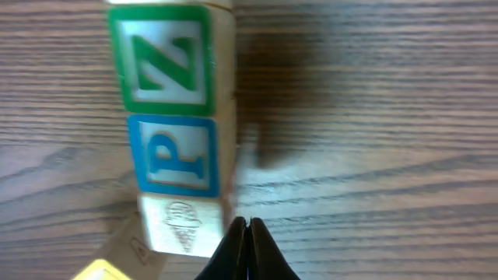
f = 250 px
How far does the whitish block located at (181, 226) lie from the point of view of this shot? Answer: 3.8 in.
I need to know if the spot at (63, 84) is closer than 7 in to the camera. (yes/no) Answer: yes
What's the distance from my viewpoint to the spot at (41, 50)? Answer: About 4.2 in.
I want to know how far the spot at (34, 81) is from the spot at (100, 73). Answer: ~1.3 in
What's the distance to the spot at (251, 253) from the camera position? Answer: 2.9 in.
